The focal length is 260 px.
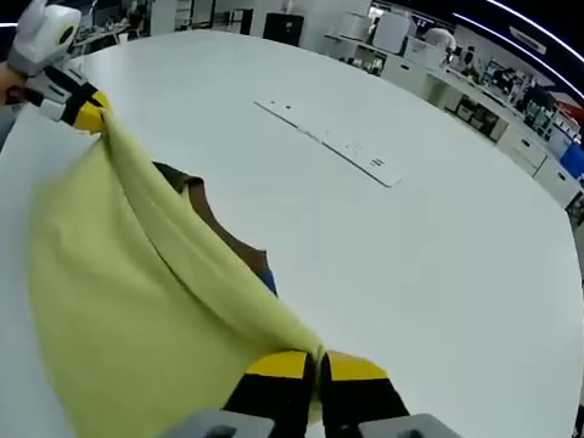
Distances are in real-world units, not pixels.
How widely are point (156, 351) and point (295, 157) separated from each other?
10.72 inches

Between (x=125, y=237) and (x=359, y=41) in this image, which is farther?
(x=359, y=41)

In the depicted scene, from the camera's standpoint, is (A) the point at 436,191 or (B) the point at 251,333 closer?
(B) the point at 251,333

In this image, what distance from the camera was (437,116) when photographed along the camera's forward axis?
636 millimetres

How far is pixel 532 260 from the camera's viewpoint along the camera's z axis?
0.276m

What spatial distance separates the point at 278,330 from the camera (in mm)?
123

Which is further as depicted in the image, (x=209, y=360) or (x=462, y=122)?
(x=462, y=122)

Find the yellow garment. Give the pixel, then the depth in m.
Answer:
(129,296), 0.143 m

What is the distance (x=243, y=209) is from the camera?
0.821 feet

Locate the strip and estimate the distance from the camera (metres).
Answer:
[330, 140], 0.378 metres

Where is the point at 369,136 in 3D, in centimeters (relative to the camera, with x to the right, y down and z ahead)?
(13.1, -14.4, 41.5)

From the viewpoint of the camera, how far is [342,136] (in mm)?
395

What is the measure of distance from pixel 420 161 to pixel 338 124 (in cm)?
15.6

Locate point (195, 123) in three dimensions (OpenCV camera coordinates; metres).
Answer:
(-0.151, -0.148, 0.359)

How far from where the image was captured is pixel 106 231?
16.8 cm

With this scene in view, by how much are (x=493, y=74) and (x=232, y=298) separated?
5.753m

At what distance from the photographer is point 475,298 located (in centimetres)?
21.6

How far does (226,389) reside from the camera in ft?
0.416

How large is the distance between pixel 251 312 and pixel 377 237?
16.9cm
